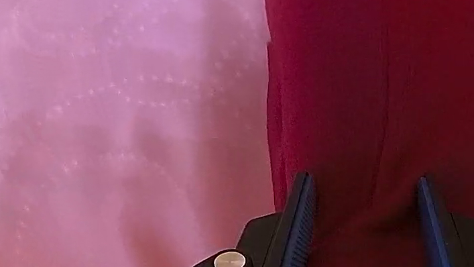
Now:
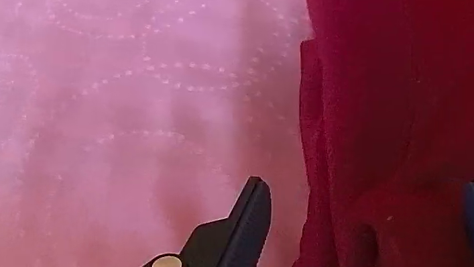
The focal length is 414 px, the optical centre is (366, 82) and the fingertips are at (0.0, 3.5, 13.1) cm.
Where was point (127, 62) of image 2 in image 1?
[90, 81]
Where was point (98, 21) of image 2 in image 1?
[62, 39]
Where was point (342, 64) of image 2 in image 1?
[304, 64]
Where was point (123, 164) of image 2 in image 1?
[88, 191]
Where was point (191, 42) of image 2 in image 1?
[153, 53]
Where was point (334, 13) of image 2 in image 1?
[295, 9]
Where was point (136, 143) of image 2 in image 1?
[100, 168]
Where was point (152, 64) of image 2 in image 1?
[114, 80]
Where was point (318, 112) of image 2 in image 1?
[281, 119]
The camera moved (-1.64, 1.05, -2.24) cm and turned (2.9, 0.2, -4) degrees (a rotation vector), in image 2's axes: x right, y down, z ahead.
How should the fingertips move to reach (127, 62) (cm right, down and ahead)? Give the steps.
In image 1: (90, 81)
Lens distortion: too large to triangulate
Estimated depth ≈ 23.6 cm
Right of the camera ≈ -15.5 cm
Down from the camera ≈ -1.3 cm
From the fingertips = (right, down, depth) - fingertips = (-15.5, -1.3, 23.6) - (0.0, 3.5, 13.1) = (-15.5, -4.8, 10.5) cm
Is that point where the fingertips would close? no
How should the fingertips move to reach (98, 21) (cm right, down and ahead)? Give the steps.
In image 1: (62, 39)
Lens distortion: too large to triangulate
Estimated depth ≈ 25.6 cm
Right of the camera ≈ -19.8 cm
Down from the camera ≈ -4.5 cm
From the fingertips = (right, down, depth) - fingertips = (-19.8, -4.5, 25.6) - (0.0, 3.5, 13.1) = (-19.8, -8.0, 12.5) cm
Is that point where the fingertips would close? no
